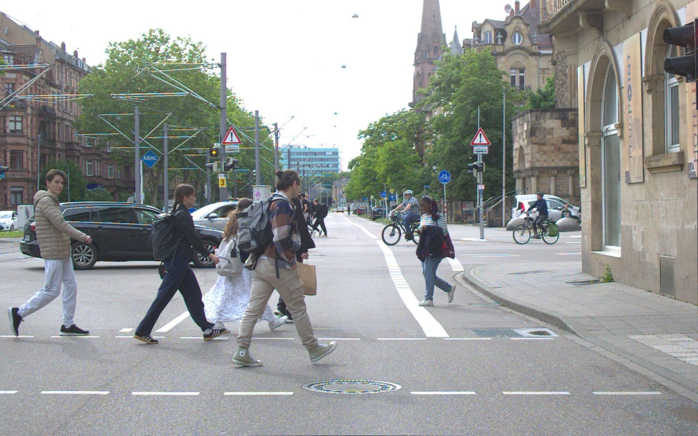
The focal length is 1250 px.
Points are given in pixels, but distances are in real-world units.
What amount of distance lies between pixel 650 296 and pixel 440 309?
3.00 m

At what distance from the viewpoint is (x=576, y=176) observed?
73497 mm

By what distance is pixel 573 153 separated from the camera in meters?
73.1

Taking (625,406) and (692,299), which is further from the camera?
(692,299)

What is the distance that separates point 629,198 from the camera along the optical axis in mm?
22217

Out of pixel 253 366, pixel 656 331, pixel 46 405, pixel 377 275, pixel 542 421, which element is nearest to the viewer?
pixel 542 421

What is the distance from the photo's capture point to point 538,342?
1339 cm

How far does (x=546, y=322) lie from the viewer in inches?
628

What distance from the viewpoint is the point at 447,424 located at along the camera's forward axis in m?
8.28

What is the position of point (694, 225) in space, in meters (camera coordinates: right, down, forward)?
(4.54, 0.15, 16.24)

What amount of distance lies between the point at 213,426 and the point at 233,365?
10.1 feet

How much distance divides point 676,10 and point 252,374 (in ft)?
29.9

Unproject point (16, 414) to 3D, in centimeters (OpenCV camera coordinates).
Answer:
(-228, 138, 861)

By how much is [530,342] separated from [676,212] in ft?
15.5

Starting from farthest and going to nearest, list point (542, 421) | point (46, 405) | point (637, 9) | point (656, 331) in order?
point (637, 9), point (656, 331), point (46, 405), point (542, 421)

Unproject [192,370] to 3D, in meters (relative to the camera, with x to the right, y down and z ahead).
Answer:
(-1.35, 1.36, 10.85)

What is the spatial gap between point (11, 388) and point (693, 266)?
9.78m

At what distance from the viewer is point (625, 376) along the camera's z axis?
10.6 meters

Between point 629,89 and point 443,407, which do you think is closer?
point 443,407

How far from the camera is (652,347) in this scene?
496 inches

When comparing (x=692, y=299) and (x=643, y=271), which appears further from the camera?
(x=643, y=271)

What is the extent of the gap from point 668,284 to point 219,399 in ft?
32.8

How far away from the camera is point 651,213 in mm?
18547
